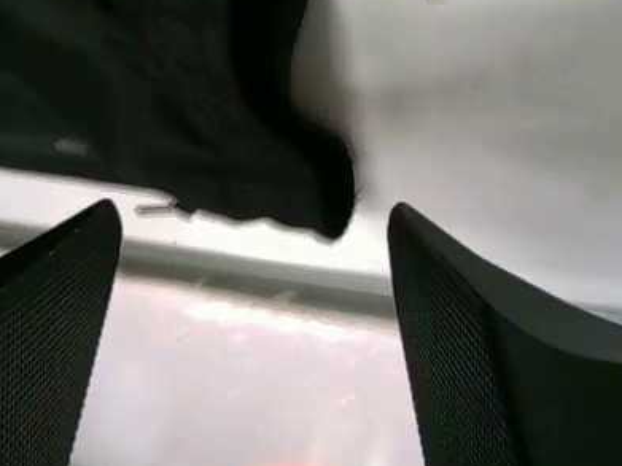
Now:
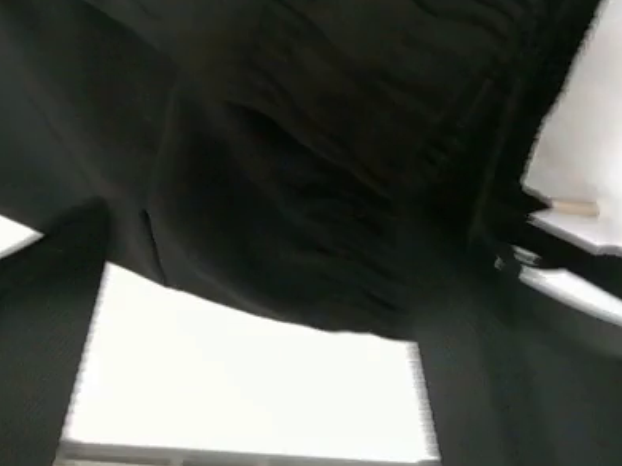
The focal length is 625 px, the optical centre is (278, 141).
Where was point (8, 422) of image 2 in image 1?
on the gripper
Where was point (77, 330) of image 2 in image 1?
on the gripper
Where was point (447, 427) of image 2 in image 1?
on the gripper
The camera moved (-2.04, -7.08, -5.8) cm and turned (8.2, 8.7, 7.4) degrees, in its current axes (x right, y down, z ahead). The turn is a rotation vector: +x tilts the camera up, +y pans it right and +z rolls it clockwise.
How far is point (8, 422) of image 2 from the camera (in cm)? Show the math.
In image 1: it moves with the camera, so can't triangulate
Estimated depth ≈ 8.6 cm
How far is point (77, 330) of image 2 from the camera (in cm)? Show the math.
In image 1: it moves with the camera, so can't triangulate
Estimated depth ≈ 11.4 cm
